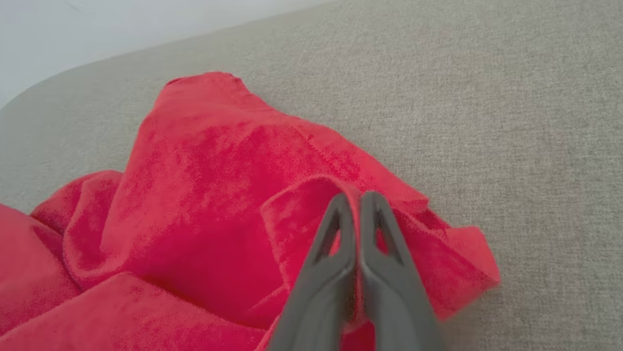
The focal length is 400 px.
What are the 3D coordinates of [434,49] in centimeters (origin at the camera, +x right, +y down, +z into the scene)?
(6.8, -7.0, 21.5)

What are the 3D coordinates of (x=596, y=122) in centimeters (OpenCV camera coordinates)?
(11.5, -2.1, 14.7)

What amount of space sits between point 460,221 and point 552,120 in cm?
6.1

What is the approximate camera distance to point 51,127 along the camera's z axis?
1.204 feet

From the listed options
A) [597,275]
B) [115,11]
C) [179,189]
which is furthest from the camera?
[115,11]

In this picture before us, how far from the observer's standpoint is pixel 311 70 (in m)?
0.25

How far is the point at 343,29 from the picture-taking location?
0.27m

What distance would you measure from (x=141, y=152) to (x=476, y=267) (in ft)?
0.47

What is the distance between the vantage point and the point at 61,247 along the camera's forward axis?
0.610 ft

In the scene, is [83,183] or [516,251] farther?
[83,183]

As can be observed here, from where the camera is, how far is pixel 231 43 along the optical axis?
12.77 inches

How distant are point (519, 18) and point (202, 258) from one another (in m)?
0.20

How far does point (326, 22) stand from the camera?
283 millimetres

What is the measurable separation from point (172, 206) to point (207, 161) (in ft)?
0.07

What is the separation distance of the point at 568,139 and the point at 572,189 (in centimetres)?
2.4

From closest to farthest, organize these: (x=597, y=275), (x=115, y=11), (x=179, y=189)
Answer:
(x=597, y=275) → (x=179, y=189) → (x=115, y=11)

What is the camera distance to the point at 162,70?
1.135ft

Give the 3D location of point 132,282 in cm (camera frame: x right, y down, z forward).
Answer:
(-6.1, 3.7, 15.0)

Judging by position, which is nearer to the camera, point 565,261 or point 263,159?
point 565,261

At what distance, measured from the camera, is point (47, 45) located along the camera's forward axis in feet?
2.21

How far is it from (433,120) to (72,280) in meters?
0.16

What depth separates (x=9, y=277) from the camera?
17.2 centimetres
